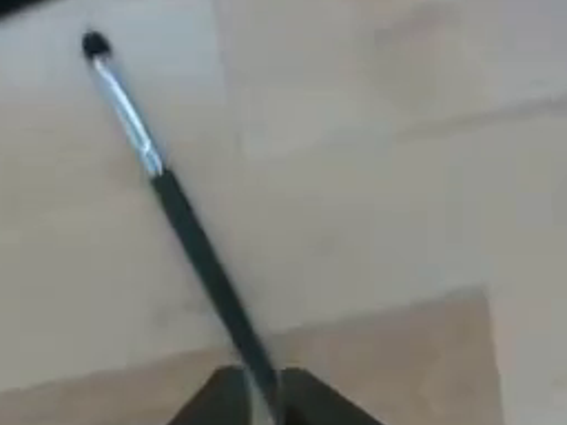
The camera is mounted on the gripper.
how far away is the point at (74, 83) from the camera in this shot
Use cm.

Approximately 17.1cm

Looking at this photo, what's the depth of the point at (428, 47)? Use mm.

Approximately 184mm

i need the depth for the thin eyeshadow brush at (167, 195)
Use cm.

Approximately 17.5cm

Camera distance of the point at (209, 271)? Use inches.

Approximately 7.0in

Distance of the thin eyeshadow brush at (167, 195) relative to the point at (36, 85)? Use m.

Approximately 0.041m

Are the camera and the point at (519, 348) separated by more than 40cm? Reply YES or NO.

NO

